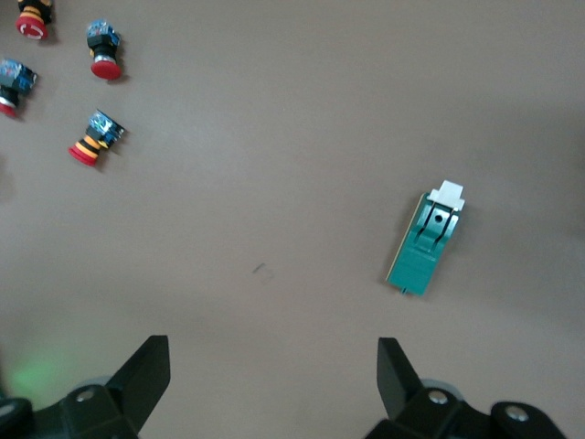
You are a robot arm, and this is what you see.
distance from the point at (431, 289) to the point at (388, 80)?
A. 5.9 centimeters
B. 27.9 centimeters
C. 2.7 centimeters
D. 12.9 centimeters
B
How far into the scene is the point at (388, 80), counting from the camera?
A. 47.1 centimeters
B. 26.5 centimeters
A
Please tell me the depth of the point at (431, 289) as seen from the camera.
A. 44.1 centimeters
B. 24.5 centimeters
A
